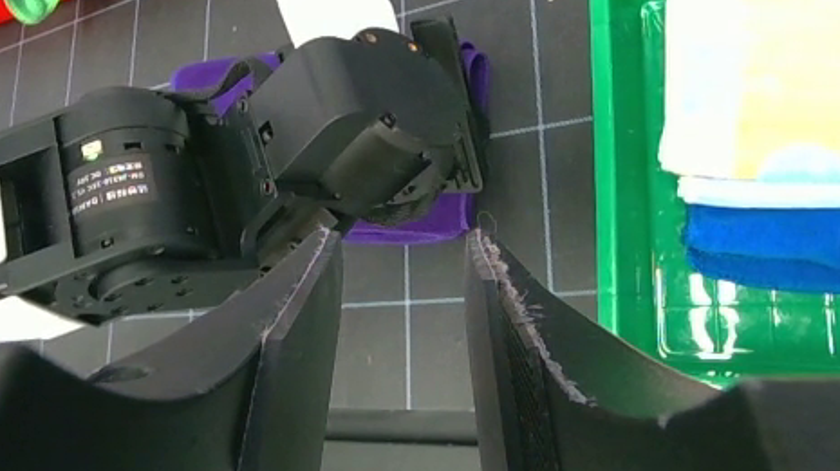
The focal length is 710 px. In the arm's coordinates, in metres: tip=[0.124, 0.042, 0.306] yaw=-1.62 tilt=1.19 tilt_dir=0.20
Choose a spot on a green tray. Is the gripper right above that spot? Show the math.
Green tray: pixel (721, 331)
Going straight down, the gripper lands at: (687, 306)
Error right in the image ≈ 0.018 m
Error up in the image ≈ -0.013 m
Image right, in the arm's axes = (cos(yaw), sin(yaw)) = (cos(-1.62), sin(-1.62)) = (-0.049, -0.999)
Image up, in the arm's axes = (-sin(yaw), cos(yaw)) = (0.999, -0.049)
Move = error right · image right + error up · image up = 0.018 · (-0.049, -0.999) + (-0.013) · (0.999, -0.049) = (-0.014, -0.017) m
Target = tip + move = (0.124, 0.042) + (-0.014, -0.017) = (0.110, 0.025) m
Distance to move = √((-0.014)² + (-0.017)²) = 0.022 m
Lined up (within 0.02 m)? 0.022 ≥ 0.02, so no
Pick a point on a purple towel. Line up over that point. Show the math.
Purple towel: pixel (452, 213)
Going straight down, the gripper lands at: (687, 306)
Error right in the image ≈ -0.135 m
Error up in the image ≈ 0.060 m
Image right, in the arm's axes = (cos(yaw), sin(yaw)) = (cos(-1.62), sin(-1.62)) = (-0.049, -0.999)
Image up, in the arm's axes = (-sin(yaw), cos(yaw)) = (0.999, -0.049)
Move = error right · image right + error up · image up = -0.135 · (-0.049, -0.999) + 0.060 · (0.999, -0.049) = (0.067, 0.132) m
Target = tip + move = (0.124, 0.042) + (0.067, 0.132) = (0.191, 0.174) m
Distance to move = √(0.067² + 0.132²) = 0.148 m
Lined up already (within 0.02 m)? 0.148 ≥ 0.02, so no
